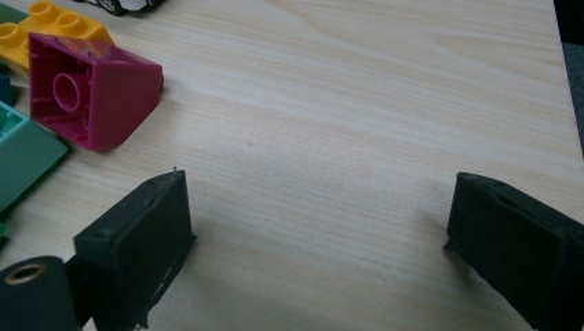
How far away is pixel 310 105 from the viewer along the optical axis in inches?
4.94

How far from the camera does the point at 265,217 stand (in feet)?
0.337

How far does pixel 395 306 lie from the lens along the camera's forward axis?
0.292ft

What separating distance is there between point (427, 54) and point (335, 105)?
0.179 feet

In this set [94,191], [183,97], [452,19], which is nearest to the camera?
[94,191]

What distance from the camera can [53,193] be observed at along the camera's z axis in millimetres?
108

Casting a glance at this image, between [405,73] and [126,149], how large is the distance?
12.2 centimetres

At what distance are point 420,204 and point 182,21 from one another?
0.466 ft

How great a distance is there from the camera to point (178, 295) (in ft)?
0.299

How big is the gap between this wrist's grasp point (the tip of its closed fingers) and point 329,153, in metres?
0.012

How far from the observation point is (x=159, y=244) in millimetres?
69

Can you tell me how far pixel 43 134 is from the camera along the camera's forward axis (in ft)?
0.334

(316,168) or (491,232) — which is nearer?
(491,232)

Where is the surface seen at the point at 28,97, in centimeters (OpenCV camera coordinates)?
(-11.5, -3.0, 12.9)

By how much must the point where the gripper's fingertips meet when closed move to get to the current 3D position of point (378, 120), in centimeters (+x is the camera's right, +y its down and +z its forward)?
(2.6, -2.5, 0.9)

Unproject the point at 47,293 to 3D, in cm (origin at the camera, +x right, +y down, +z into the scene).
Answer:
(-3.8, 2.0, 4.7)

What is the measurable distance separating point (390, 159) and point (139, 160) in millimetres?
95

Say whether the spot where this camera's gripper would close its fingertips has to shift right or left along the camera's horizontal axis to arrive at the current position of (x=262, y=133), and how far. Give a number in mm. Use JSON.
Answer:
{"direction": "left", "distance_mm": 20}

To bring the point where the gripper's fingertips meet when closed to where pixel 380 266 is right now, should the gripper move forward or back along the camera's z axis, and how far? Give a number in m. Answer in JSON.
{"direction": "back", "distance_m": 0.018}

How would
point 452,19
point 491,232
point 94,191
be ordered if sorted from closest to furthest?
point 491,232, point 94,191, point 452,19

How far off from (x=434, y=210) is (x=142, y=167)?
107mm

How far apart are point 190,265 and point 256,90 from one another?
2.96 inches

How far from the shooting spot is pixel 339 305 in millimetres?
89

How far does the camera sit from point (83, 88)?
0.340 feet

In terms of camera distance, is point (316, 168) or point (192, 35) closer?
point (316, 168)

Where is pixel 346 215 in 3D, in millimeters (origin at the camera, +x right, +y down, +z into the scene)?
(19, 17, 102)
